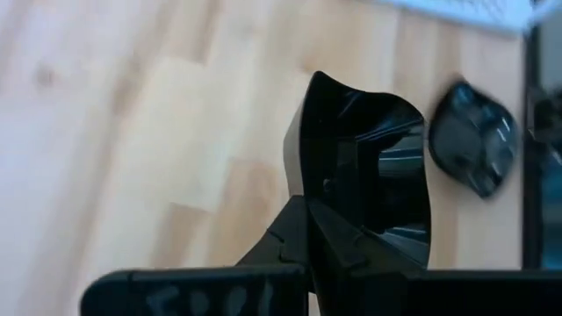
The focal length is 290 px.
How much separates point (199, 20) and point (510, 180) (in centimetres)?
33.1

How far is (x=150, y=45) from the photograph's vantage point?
256 mm

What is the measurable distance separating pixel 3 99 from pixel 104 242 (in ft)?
0.484

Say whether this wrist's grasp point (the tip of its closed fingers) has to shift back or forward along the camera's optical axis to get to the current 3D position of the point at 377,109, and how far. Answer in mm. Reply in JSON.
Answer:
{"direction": "forward", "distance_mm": 31}

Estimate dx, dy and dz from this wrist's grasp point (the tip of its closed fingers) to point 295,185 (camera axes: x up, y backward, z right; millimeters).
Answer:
(8, -21, -5)

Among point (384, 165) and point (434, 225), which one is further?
point (434, 225)

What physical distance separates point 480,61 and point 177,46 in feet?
0.988

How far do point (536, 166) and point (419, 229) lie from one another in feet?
0.737

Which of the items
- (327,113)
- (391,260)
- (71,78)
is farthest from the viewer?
(71,78)

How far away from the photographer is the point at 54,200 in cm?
22.3

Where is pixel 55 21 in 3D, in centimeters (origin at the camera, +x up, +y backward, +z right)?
(12.4, -25.1, -20.3)

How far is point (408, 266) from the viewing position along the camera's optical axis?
0.197 ft

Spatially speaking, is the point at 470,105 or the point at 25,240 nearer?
the point at 25,240

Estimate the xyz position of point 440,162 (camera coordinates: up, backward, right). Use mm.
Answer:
(-2, -239, 133)

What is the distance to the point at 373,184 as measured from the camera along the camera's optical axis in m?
0.139

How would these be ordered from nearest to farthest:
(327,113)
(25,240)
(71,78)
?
(327,113) → (25,240) → (71,78)

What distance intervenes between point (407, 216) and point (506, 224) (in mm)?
194

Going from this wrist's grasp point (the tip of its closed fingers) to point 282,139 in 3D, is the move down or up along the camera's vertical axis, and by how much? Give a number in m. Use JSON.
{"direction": "up", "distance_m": 0.038}

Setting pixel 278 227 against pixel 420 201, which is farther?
pixel 420 201

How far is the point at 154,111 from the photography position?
245mm

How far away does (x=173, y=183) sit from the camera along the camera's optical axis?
235 mm

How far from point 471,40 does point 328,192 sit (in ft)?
0.905

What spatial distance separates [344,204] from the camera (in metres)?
0.134

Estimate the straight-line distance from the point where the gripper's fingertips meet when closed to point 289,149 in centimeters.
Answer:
3.7

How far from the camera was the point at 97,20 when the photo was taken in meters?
0.255

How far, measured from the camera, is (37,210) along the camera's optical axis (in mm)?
220

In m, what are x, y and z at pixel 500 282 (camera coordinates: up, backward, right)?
(-0.016, -0.036, 0.028)
